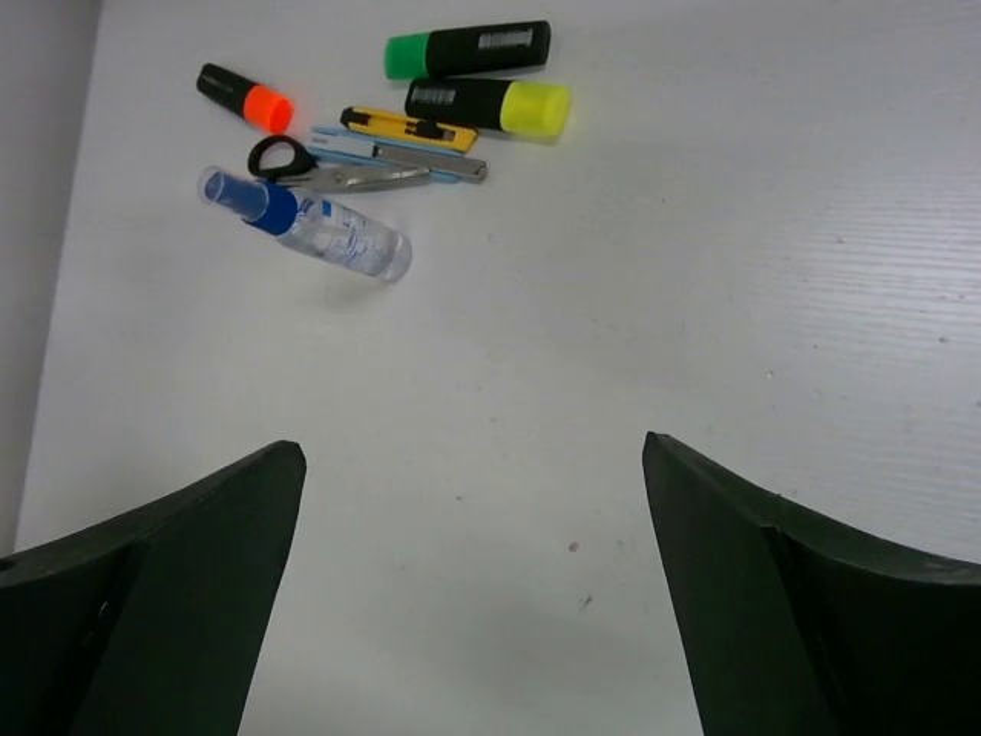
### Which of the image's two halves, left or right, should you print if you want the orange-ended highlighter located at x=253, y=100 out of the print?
right

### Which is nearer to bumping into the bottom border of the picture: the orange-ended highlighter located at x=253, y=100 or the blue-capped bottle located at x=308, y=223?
the blue-capped bottle

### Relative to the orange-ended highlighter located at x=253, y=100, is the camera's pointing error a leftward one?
no

